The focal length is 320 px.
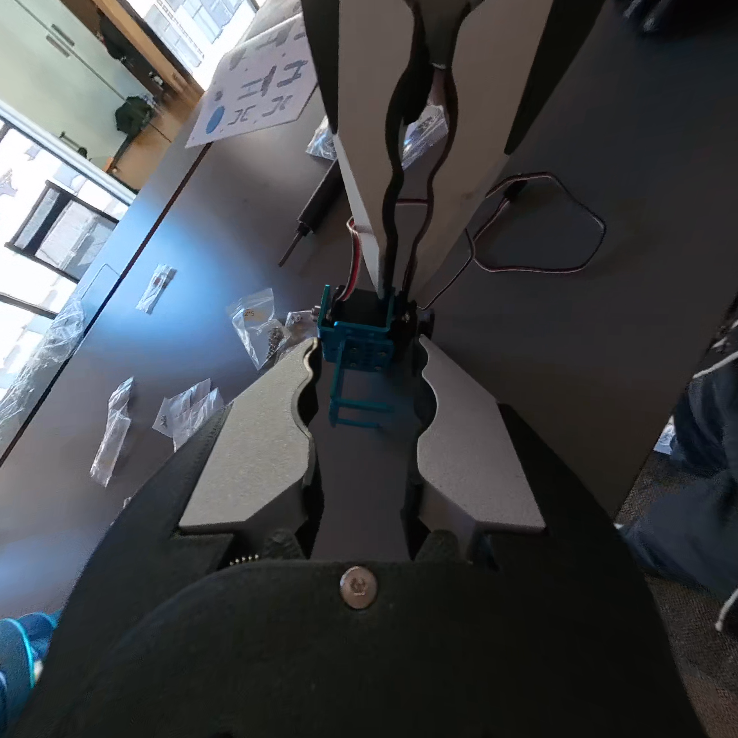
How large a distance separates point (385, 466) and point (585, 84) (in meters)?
0.251

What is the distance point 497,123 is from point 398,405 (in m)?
0.127

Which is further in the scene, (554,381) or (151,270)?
(151,270)

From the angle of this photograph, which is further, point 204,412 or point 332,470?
point 204,412

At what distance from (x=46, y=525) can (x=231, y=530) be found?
415 mm

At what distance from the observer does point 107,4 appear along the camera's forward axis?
3.595m

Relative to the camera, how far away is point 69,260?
188.1 cm

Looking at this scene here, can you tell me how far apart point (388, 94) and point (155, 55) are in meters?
6.377

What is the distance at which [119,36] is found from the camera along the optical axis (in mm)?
4108

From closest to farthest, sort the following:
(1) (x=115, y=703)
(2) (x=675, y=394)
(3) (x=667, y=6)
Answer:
(1) (x=115, y=703) → (2) (x=675, y=394) → (3) (x=667, y=6)

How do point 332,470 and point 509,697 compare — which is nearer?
point 509,697

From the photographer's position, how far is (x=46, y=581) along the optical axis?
28.6 centimetres

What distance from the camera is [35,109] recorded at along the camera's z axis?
12.865ft

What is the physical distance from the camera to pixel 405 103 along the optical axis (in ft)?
0.382

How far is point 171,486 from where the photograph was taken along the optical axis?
0.070 m

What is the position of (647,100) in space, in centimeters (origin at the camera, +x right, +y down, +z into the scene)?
(14.6, -14.0, 16.4)

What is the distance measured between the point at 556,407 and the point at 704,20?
220 mm

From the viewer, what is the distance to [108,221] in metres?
1.879

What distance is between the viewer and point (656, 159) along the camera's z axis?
0.501 feet

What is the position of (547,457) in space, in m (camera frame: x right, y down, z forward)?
(0.043, 0.022, 0.076)

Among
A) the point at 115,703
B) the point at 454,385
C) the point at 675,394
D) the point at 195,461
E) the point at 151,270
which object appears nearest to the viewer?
the point at 115,703

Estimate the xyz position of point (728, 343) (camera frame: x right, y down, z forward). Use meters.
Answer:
(0.240, -0.017, 0.211)

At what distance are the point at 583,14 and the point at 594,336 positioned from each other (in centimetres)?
10.8
